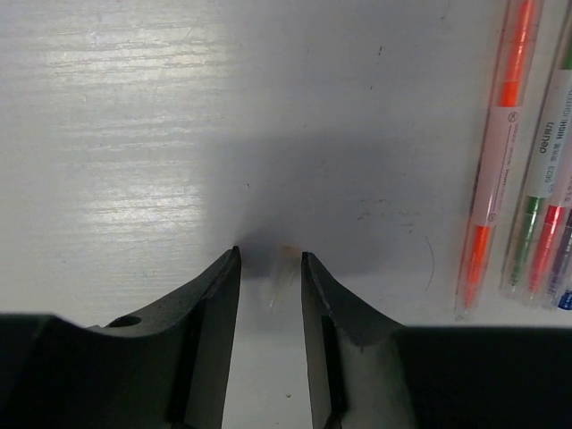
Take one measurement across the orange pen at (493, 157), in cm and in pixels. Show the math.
Actual size: about 1.1 cm
Edge pixels: (481, 155), (510, 161)
Apparent size = sqrt((510 - 481)^2 + (161 - 155)^2) = 30 px
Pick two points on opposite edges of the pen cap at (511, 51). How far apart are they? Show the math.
Actual size: about 1.2 cm
Edge pixels: (500, 49), (532, 55)
Apparent size = sqrt((532 - 500)^2 + (55 - 49)^2) = 33 px
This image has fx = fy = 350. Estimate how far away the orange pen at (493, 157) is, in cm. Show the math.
Distance from the camera = focal length * actual size / apparent size = 350 * 1.1 / 30 = 12.8 cm
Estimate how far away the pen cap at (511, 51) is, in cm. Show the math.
Distance from the camera = focal length * actual size / apparent size = 350 * 1.2 / 33 = 12.7 cm
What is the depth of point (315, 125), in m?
0.13
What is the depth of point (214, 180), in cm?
13.9
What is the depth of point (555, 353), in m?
0.03
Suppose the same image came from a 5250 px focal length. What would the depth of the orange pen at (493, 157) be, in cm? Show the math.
Distance from the camera = focal length * actual size / apparent size = 5250 * 1.1 / 30 = 192.5 cm
